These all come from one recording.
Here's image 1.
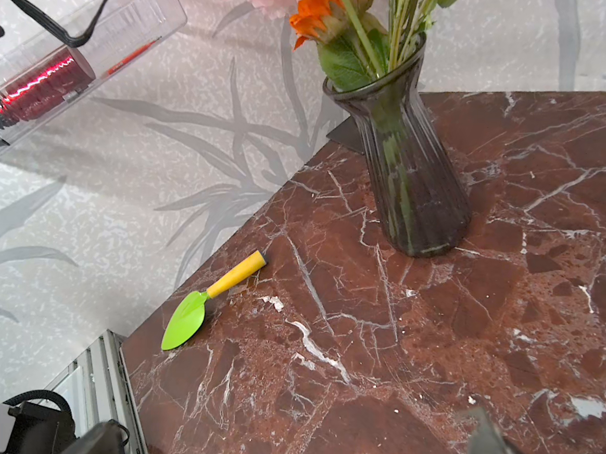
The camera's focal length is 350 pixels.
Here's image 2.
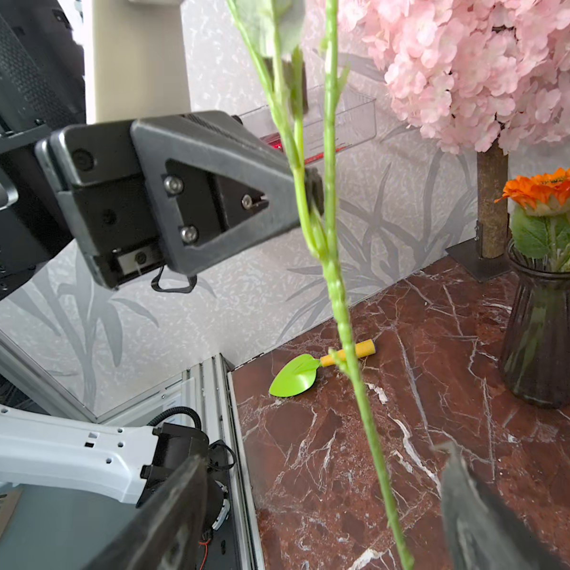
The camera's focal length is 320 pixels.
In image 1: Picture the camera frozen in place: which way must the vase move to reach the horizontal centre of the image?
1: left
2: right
1
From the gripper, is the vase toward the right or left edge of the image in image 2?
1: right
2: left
1
